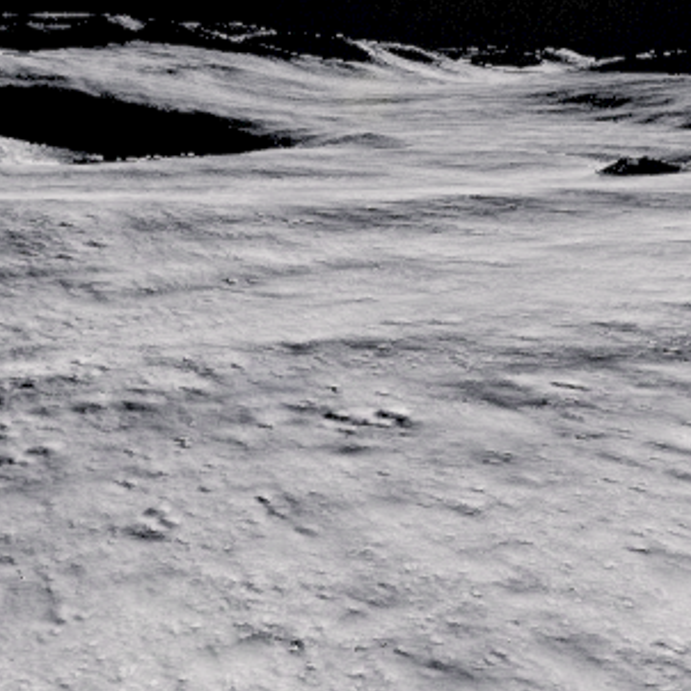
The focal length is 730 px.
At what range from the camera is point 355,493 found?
13671 mm

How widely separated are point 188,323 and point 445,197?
34792 millimetres

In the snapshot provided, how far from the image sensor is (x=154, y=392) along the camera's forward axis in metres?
19.4

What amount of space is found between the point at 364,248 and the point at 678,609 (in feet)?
104

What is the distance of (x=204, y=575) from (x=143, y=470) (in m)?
4.12

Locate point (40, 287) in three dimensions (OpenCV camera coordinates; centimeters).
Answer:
(-1364, -274, 3225)

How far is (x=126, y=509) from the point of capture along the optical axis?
13.6 m

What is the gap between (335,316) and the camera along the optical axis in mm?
25939

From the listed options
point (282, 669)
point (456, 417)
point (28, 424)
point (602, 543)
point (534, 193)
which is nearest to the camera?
point (282, 669)

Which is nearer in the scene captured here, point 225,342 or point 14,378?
point 14,378

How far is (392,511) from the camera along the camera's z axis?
42.7 feet

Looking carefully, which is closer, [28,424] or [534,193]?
[28,424]

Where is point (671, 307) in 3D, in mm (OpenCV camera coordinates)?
(10674, -1405, 24493)

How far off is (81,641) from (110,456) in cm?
589

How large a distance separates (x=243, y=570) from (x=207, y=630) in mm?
1343

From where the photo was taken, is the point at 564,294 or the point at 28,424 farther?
the point at 564,294

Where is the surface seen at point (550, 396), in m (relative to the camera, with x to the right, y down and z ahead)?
(4.70, 1.05, 17.49)

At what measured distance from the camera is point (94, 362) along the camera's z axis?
2232 cm

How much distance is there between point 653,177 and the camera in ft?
255

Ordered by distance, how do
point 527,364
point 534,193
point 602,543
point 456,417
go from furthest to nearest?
point 534,193 → point 527,364 → point 456,417 → point 602,543

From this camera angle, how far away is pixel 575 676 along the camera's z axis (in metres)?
9.31

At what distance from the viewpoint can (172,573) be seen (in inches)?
458

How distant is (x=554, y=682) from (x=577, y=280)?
73.7ft
